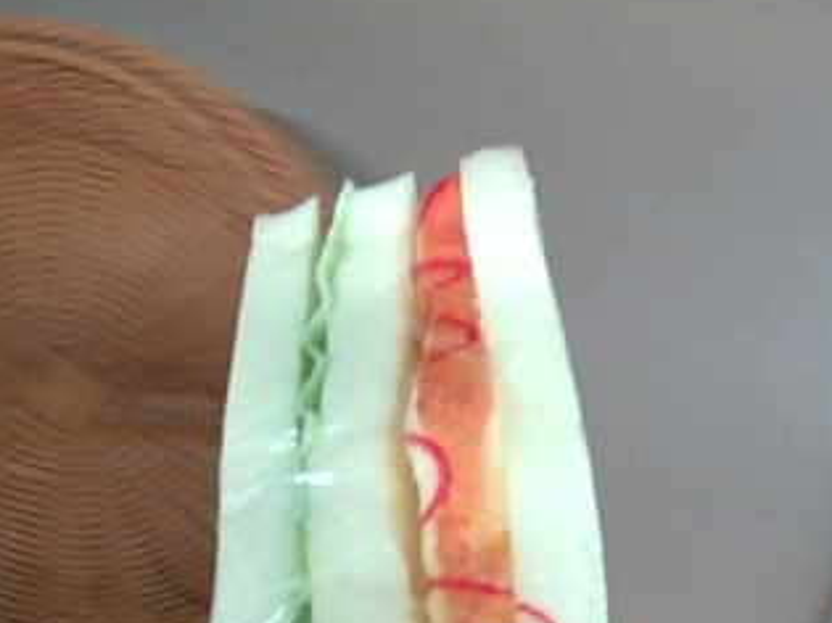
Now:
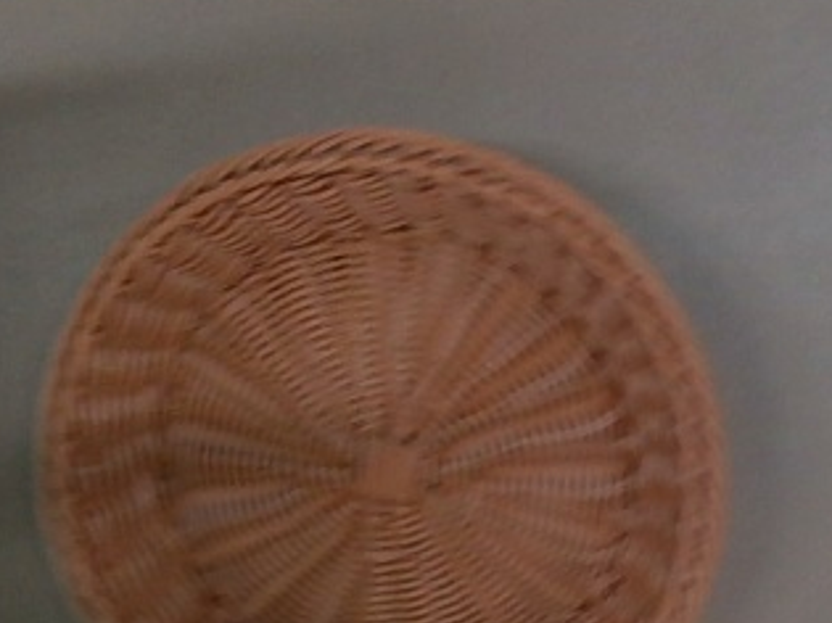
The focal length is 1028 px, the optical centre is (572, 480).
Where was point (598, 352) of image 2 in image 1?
hidden
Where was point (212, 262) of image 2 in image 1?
out of view
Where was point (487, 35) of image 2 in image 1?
[343, 29]
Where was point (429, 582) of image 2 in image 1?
[65, 517]
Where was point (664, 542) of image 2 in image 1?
hidden
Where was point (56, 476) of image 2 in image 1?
out of view
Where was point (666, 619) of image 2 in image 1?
out of view
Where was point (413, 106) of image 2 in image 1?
[246, 62]
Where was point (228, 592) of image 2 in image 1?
out of view
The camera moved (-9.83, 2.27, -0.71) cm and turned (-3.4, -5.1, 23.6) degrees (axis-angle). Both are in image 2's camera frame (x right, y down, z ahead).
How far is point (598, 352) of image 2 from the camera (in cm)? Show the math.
Same point in image 1: hidden, so can't triangulate
Estimated depth ≈ 45.9 cm
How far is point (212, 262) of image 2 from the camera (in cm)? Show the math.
Same point in image 1: out of view, so can't triangulate
Estimated depth ≈ 44.2 cm
